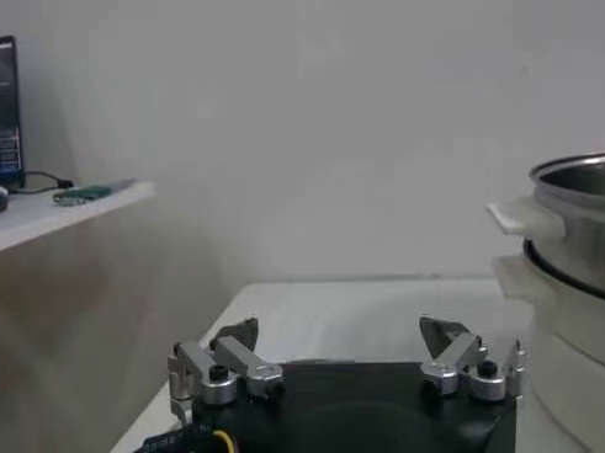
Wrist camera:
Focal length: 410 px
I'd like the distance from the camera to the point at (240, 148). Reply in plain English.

In camera coordinates, the point at (240, 148) has a depth of 0.711 m.

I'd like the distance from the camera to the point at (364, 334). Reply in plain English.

In camera coordinates, the point at (364, 334) has a depth of 0.543 m.

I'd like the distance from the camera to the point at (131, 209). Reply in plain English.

In camera coordinates, the point at (131, 209) has a depth of 0.796 m.

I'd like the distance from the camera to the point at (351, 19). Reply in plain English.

In camera coordinates, the point at (351, 19) has a depth of 0.615 m.

